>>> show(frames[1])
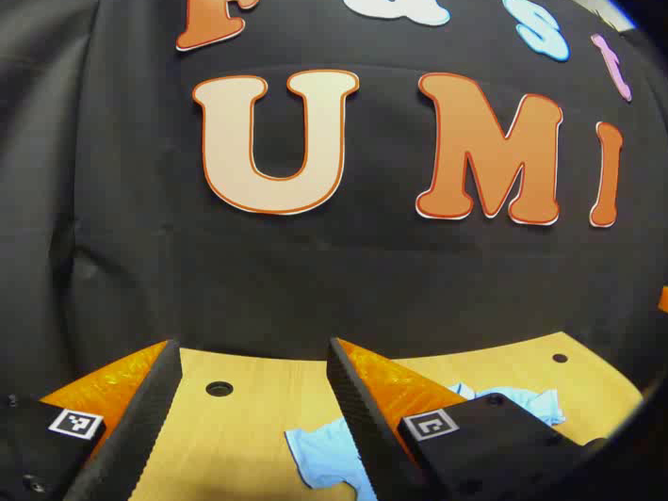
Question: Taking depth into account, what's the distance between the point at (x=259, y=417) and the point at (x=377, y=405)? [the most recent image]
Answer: about 17.9 in

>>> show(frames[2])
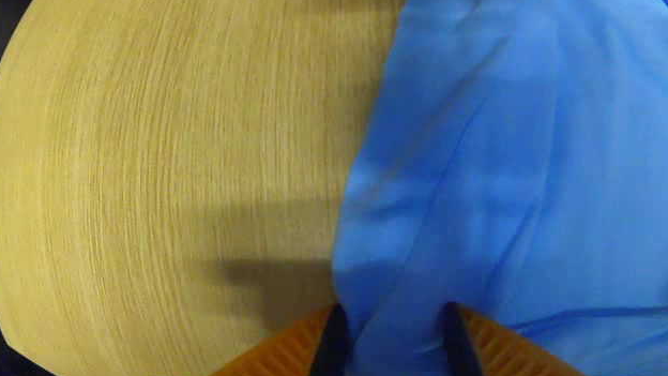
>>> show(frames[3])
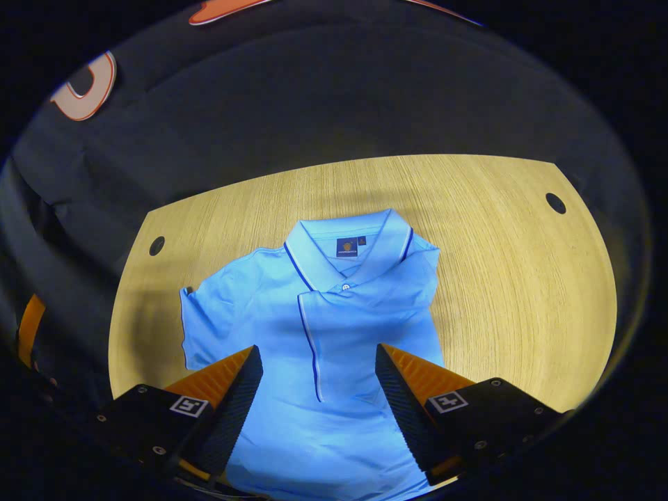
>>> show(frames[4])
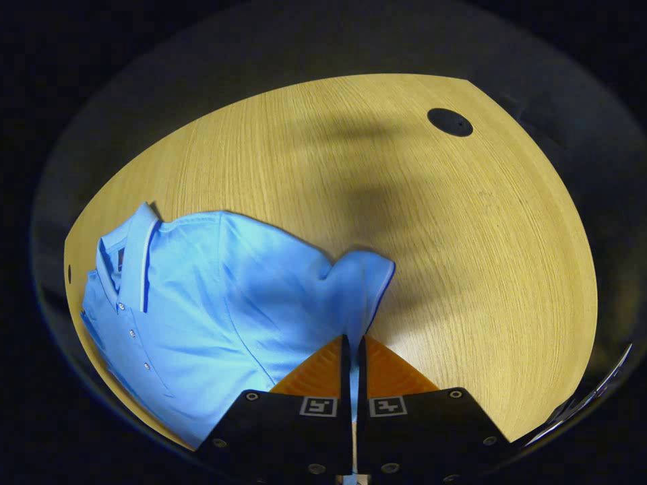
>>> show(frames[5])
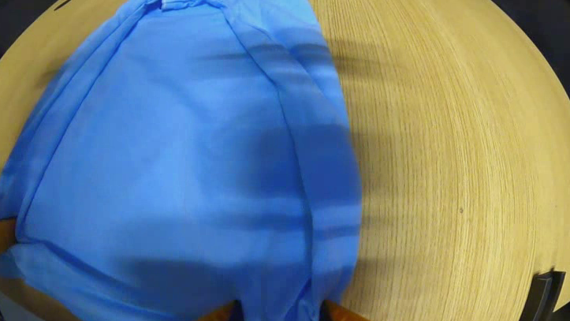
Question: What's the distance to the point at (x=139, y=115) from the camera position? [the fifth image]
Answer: about 5.8 in

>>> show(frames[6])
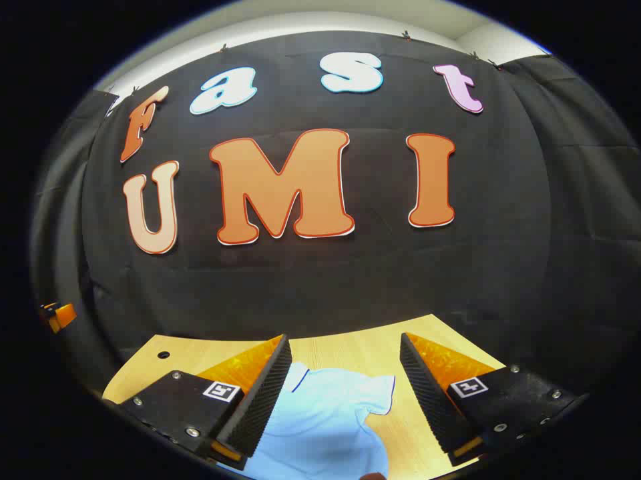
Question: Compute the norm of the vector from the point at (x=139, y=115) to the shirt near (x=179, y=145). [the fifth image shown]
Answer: about 1.7 in

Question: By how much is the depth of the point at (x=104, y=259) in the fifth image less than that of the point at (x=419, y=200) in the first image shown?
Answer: 17.1 in

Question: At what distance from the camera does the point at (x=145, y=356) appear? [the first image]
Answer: about 4.3 in

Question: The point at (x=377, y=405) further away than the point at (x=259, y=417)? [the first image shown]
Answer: no

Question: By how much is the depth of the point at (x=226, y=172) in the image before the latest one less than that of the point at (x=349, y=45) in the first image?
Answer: 13.0 in

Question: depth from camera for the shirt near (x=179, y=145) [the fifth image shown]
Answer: about 5.6 in

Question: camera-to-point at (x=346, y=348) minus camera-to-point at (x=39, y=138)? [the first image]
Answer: about -7.3 in

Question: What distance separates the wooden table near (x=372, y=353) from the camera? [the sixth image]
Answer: about 20.1 in

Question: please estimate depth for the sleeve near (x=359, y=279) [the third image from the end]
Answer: about 5.6 in

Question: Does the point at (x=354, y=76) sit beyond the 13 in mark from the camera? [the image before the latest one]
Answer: no

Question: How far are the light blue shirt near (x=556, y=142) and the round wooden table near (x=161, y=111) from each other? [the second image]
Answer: about 8.0 in

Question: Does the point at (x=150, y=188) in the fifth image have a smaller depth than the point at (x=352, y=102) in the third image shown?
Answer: yes

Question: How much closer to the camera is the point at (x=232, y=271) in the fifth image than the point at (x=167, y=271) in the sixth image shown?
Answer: 17.6 in

